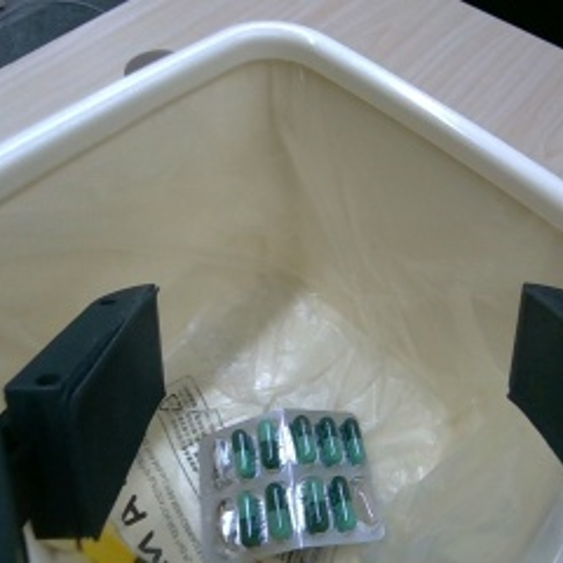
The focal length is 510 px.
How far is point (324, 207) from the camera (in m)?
0.221
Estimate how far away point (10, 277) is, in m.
0.149
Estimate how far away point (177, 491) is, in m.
0.229
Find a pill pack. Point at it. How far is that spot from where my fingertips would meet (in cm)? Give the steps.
Where the fingertips would meet: at (343, 315), depth: about 11.4 cm
Pill pack: at (292, 477), depth: about 21.1 cm
Forward = object depth - fingertip depth = 21.1 - 11.4 = 9.7 cm
Right of the fingertips: about -1.3 cm
Down from the fingertips: about 7.4 cm
Distance = sqrt(forward^2 + right^2 + down^2) = sqrt(9.7^2 + (-1.3)^2 + 7.4^2) = 12.3 cm
